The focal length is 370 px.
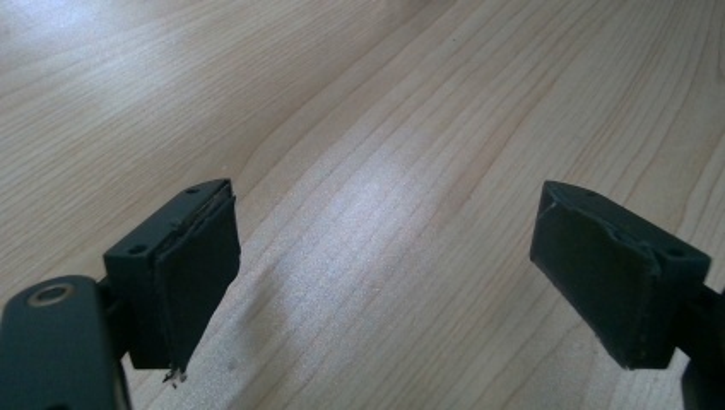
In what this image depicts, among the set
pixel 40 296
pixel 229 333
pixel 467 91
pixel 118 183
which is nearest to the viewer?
pixel 40 296

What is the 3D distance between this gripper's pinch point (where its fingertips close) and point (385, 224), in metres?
0.028

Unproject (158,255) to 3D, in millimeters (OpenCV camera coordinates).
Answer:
(-37, 9, 67)

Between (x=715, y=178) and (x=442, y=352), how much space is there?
13.1 cm

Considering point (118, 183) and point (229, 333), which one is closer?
point (229, 333)

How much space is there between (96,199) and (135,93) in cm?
5.1

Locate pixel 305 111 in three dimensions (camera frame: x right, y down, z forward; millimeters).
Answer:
(-24, -39, 154)

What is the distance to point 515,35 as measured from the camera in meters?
0.179

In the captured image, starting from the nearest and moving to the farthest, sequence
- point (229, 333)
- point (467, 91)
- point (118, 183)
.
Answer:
point (229, 333)
point (118, 183)
point (467, 91)

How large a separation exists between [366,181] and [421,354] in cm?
6.3

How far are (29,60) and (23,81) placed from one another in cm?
1.2

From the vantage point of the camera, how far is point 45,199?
0.436 feet

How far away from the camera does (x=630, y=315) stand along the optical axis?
0.070 meters

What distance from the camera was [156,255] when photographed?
6.7cm

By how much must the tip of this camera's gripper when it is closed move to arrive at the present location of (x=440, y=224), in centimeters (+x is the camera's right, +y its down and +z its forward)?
(2.3, 1.2, 2.6)

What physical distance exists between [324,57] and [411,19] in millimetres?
50

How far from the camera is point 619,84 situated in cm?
16.6

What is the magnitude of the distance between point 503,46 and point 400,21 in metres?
0.051

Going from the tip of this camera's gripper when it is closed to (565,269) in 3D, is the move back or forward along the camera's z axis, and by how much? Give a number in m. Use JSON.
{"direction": "back", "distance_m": 0.019}

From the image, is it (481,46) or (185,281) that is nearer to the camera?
(185,281)

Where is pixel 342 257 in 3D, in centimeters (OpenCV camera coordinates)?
(-0.7, 1.8, 12.7)

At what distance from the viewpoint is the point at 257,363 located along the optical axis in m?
0.111

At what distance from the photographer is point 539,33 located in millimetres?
180

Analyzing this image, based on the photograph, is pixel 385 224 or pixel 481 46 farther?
pixel 481 46

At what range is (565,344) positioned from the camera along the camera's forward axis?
116mm

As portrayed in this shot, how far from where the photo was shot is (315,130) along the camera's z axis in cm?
15.0

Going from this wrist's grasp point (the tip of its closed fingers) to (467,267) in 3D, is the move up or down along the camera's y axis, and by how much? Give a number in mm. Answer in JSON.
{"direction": "down", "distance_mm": 26}
